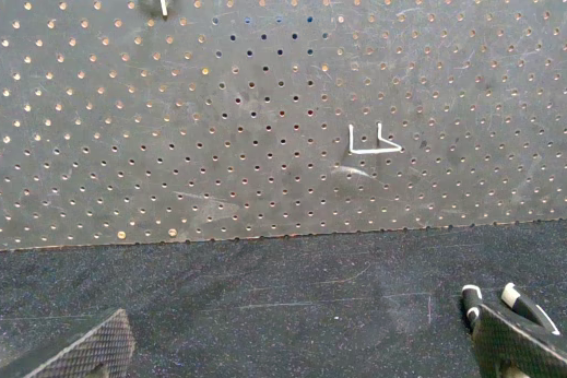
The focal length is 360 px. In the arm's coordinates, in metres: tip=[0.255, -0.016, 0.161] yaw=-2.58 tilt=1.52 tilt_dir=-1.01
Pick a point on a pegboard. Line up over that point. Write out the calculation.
Pegboard: pixel (151, 126)
Spot straight below the gripper: below the picture
Offset right in the picture ~ -0.142 m
Offset up in the picture ~ 0.232 m
Picture right, in the arm's axes = (cos(yaw), sin(yaw)) = (cos(-2.58), sin(-2.58)) = (-0.846, -0.533)
Picture up, in the arm's axes = (-sin(yaw), cos(yaw)) = (0.533, -0.846)
Move = offset right * picture right + offset up * picture up = -0.142 * (-0.846, -0.533) + 0.232 * (0.533, -0.846) = (0.244, -0.121) m
Target = tip + move = (0.255, -0.016) + (0.244, -0.121) = (0.499, -0.137) m
Distance to move = sqrt(0.244**2 + (-0.121)**2) = 0.272 m
Lined up already (within 0.02 m)? 0.272 >= 0.02, so no
